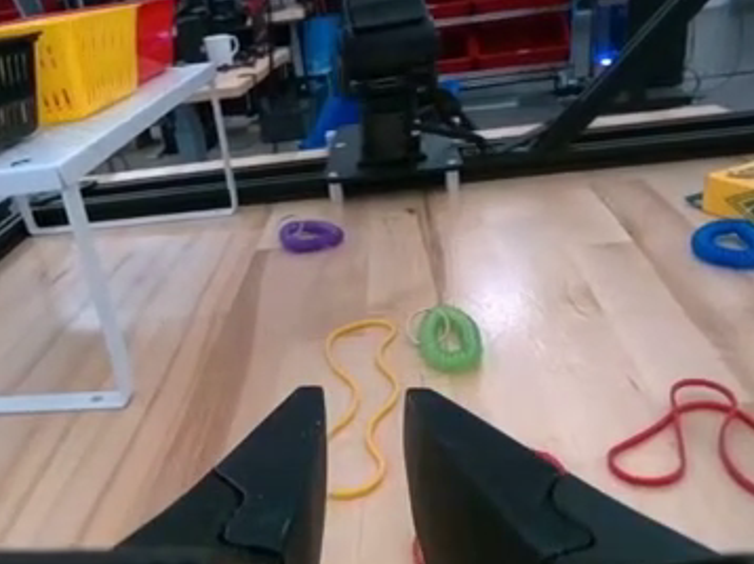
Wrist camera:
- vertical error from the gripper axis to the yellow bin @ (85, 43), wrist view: up: 6.4 cm
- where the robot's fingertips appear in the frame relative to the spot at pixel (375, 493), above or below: above
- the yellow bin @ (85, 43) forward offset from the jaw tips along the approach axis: 33.5 cm
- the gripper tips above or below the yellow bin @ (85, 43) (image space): below
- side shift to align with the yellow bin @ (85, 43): left: 14.2 cm
